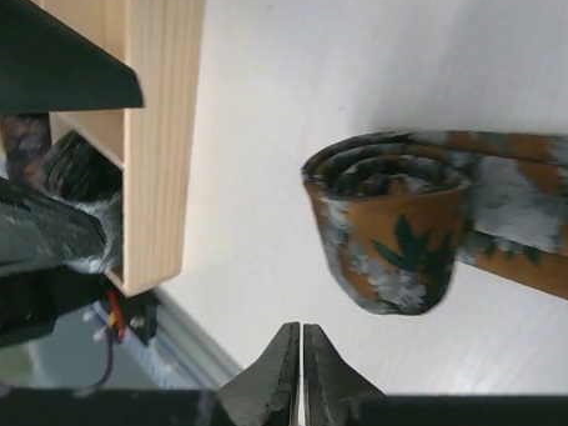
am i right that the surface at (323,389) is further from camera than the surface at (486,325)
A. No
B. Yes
A
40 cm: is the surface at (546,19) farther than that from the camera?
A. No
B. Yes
A
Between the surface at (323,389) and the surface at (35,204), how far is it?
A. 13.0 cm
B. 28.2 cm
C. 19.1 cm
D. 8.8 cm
D
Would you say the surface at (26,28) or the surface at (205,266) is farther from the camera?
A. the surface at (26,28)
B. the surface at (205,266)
B
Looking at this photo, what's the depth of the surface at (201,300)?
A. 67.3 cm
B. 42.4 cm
B
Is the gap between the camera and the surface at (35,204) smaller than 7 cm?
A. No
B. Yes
A
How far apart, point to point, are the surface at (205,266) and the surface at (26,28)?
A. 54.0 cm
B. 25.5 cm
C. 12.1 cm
B
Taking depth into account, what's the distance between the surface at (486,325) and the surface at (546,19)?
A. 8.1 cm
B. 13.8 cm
B
